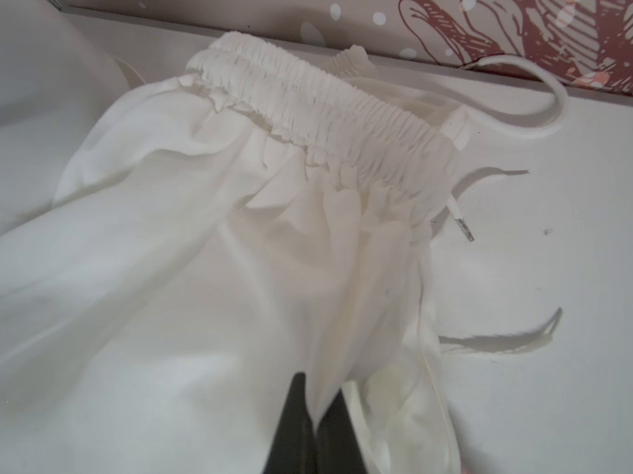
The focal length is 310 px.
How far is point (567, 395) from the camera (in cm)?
16.6
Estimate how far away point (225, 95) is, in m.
0.15
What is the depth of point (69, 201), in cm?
16.1
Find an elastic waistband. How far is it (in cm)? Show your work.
Position in the image: (352, 129)
Opposite edges: (307, 151), (343, 80)
Size in pixels = √((343 − 307)² + (151 − 80)²) = 80 px
Real size ≈ 3.6 cm
Depth = focal length × real size ÷ size in pixels = 310 × 3.6 ÷ 80 = 13.9 cm
